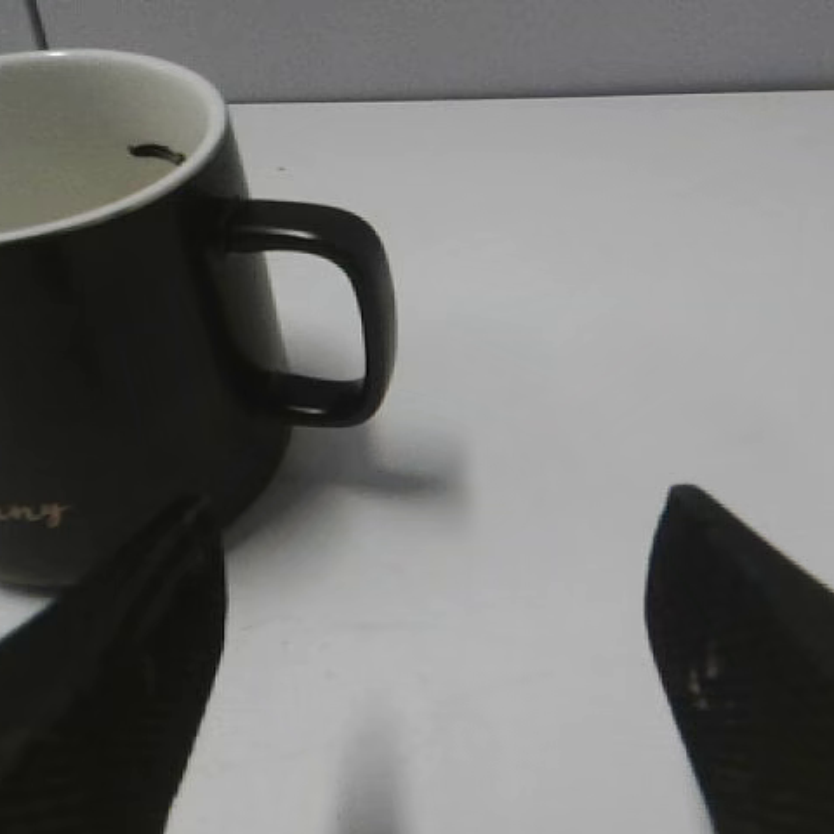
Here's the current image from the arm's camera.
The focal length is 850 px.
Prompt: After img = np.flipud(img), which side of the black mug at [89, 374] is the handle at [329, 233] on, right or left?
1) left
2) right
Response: 2)

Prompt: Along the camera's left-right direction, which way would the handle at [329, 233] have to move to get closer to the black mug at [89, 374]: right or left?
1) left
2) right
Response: 1)

